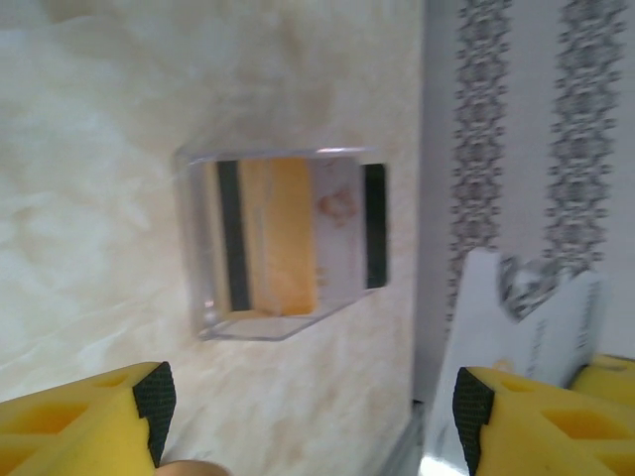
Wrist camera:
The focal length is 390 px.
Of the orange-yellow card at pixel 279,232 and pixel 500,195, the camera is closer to the orange-yellow card at pixel 279,232.
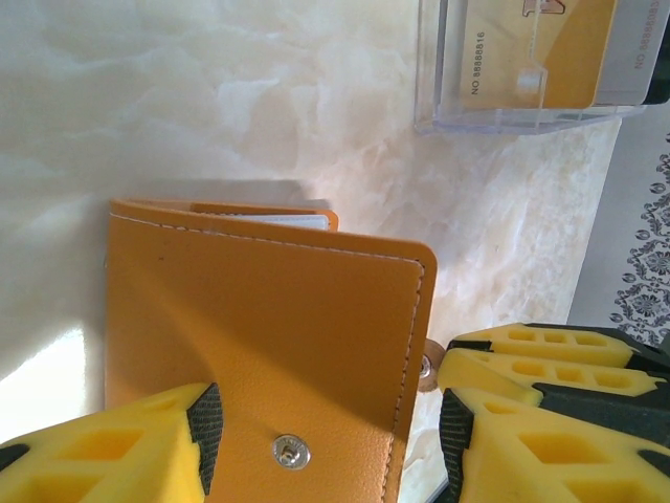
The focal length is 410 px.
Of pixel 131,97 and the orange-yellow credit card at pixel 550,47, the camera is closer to pixel 131,97.
